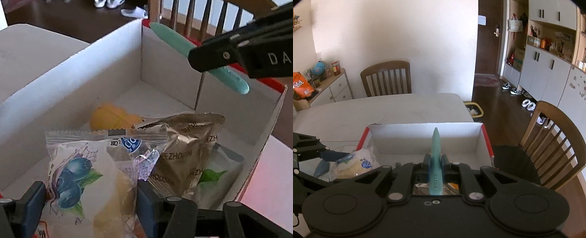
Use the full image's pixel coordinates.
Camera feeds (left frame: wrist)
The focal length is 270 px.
Between the gold foil pouch @ column 187, row 152 and the spot at column 276, row 193, how far is it in centimeters?
15 centimetres
Compare the depth of the spot at column 276, row 193 and the gold foil pouch @ column 187, row 152; which is closer to the camera?
the gold foil pouch @ column 187, row 152
Nearer to camera: the spot at column 186, row 84, or the spot at column 161, row 121?
the spot at column 161, row 121
How far is the spot at column 204, row 145 from me, looking through this camera in centimeters?
28 centimetres
Tell me the distance from the camera to the spot at column 14, row 174. (Unit: centimeters)
29 centimetres
